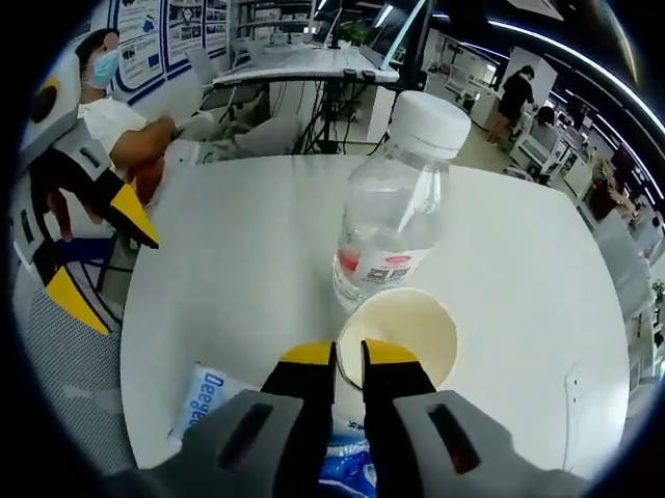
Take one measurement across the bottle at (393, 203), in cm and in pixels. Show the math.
Actual size: about 5.0 cm
Edge pixels: (347, 190), (440, 216)
Size in pixels = sqrt((440 - 347)^2 + (216 - 190)^2) = 97 px
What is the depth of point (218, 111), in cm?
129.6
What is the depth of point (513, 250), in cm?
27.2
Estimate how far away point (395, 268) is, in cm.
11.9
